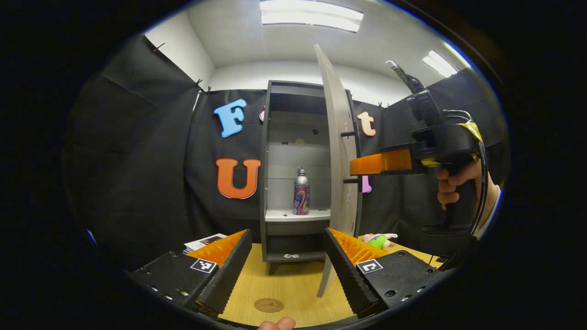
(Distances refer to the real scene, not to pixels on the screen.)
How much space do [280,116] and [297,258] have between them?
2.611ft

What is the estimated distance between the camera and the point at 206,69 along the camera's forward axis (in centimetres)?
138.3

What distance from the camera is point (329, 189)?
2.503 feet

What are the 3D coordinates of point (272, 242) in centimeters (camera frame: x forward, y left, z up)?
(59.8, 9.3, -41.2)

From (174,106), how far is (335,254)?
119.0cm

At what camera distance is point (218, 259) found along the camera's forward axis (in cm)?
8.0

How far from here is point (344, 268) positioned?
7.9cm

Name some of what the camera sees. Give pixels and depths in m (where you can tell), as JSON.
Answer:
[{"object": "tall grey cabinet", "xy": [275, 160], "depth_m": 0.749}, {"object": "colourful label", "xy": [301, 198], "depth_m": 0.525}, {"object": "wooden table", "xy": [289, 288]}]

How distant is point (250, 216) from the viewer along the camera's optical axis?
842 mm

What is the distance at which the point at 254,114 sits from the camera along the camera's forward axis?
102.8cm

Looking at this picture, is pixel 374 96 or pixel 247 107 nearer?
pixel 247 107

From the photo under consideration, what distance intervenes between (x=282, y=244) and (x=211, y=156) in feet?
2.499

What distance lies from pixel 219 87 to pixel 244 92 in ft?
2.624

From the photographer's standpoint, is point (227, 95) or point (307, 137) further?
point (227, 95)

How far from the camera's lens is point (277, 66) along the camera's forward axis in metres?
1.545

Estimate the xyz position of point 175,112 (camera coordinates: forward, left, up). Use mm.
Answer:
(717, 814, 420)

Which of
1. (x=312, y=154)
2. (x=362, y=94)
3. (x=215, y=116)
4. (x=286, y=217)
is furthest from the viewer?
(x=362, y=94)

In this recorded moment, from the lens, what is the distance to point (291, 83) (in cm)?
54.5
